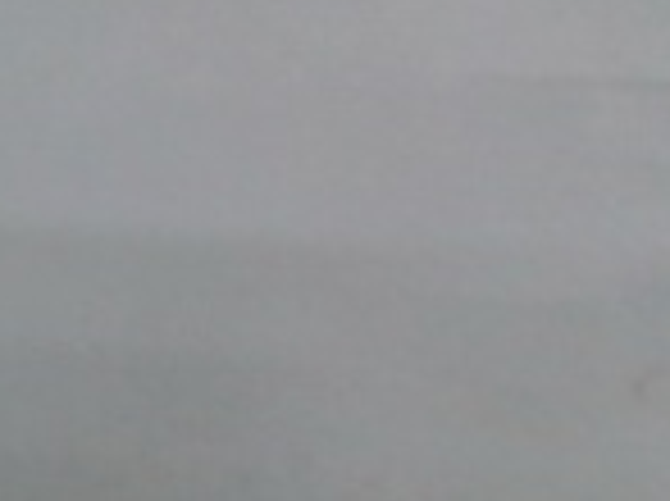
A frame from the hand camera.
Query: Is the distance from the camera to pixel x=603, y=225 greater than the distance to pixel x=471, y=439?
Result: yes
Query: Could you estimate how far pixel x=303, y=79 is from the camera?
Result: Its depth is about 21.9 centimetres.
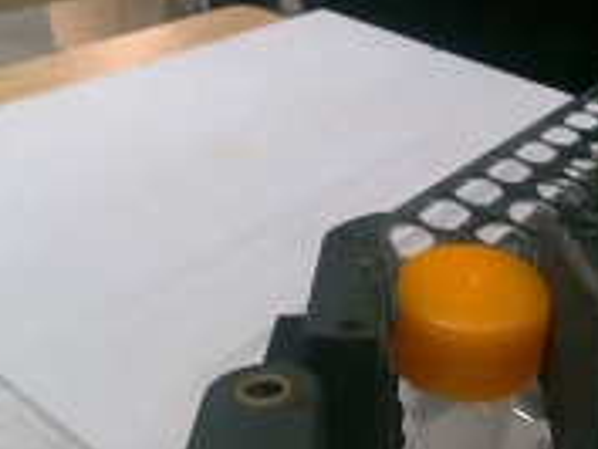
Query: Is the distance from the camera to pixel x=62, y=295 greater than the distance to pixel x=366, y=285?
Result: yes
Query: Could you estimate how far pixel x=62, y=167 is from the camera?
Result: Its depth is about 43.1 centimetres.
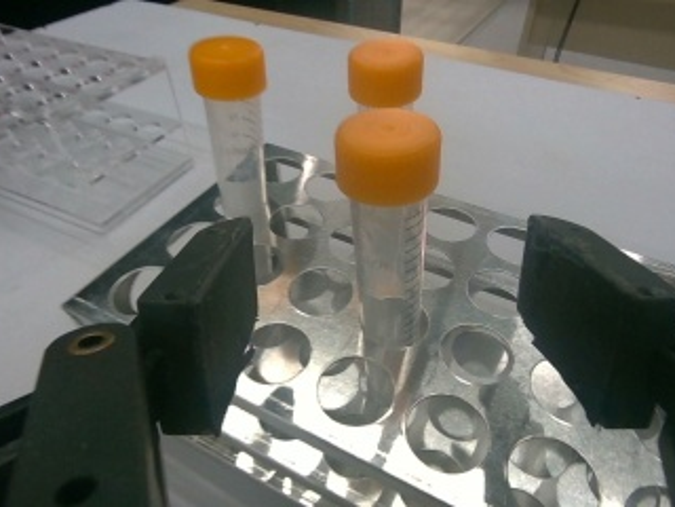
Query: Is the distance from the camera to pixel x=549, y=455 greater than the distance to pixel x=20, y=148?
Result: no
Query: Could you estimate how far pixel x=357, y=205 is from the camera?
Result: Its depth is about 9.4 centimetres.
